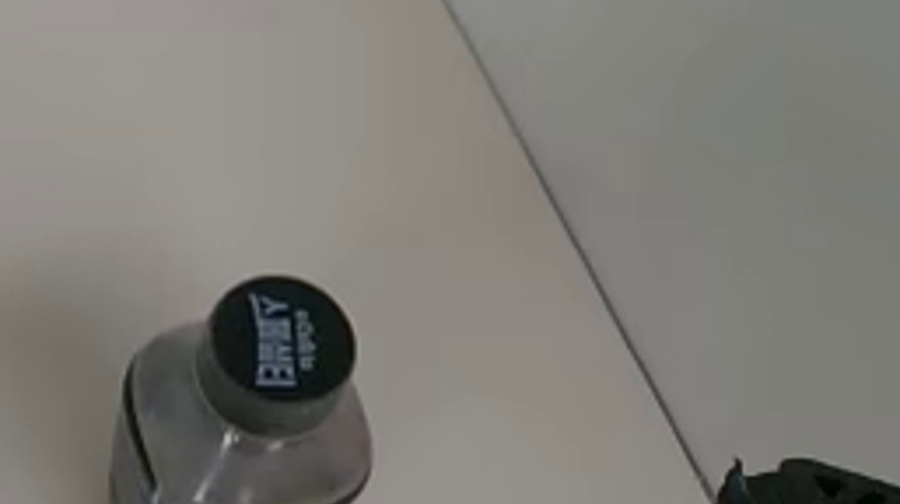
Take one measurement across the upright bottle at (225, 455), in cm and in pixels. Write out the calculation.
Physical size ≈ 7.6 cm
Endpoints: (113, 455), (372, 455)
Size in pixels = 372 - 113 = 259 px
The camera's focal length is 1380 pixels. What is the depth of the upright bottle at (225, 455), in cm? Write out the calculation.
Distance from the camera = focal length × physical size / size in pixels = 1380 × 7.6 / 259 = 40.5 cm
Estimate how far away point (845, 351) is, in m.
0.477
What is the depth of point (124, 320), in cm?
53.5
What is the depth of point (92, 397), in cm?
51.8
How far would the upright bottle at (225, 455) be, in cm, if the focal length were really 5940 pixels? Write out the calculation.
Distance from the camera = focal length × physical size / size in pixels = 5940 × 7.6 / 259 = 174.3 cm
